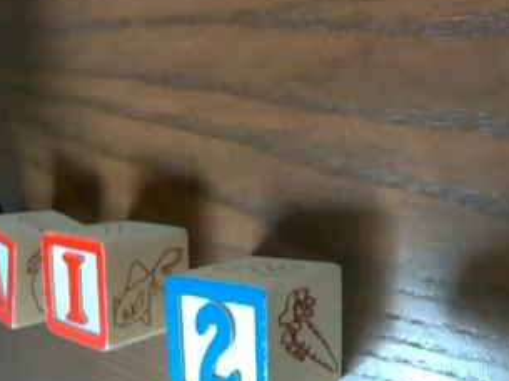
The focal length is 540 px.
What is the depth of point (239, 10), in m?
0.14
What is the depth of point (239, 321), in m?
0.11
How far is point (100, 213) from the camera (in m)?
0.18
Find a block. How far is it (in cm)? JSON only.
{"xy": [254, 306], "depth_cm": 10.7}
